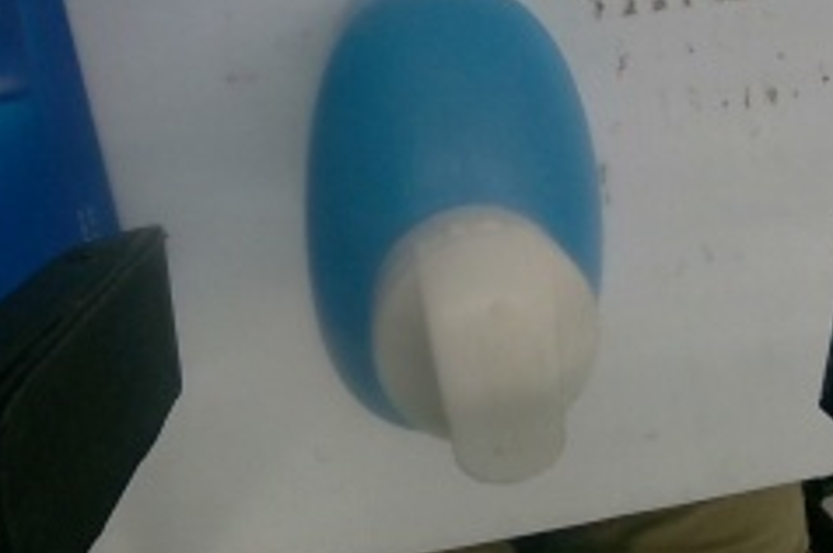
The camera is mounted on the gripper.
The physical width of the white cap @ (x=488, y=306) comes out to 3.1 centimetres.
